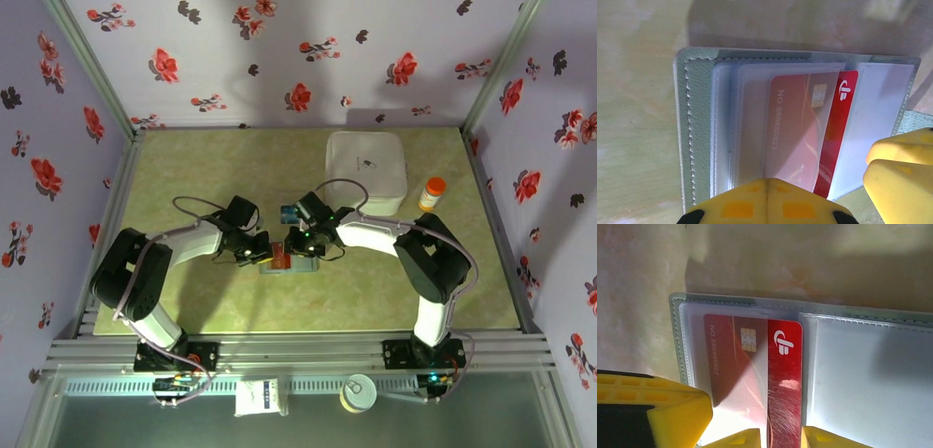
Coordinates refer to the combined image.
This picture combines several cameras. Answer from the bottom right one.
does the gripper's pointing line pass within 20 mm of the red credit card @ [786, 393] yes
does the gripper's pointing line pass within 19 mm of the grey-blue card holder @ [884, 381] no
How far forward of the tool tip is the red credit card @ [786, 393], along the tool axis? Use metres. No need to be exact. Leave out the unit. 0.02
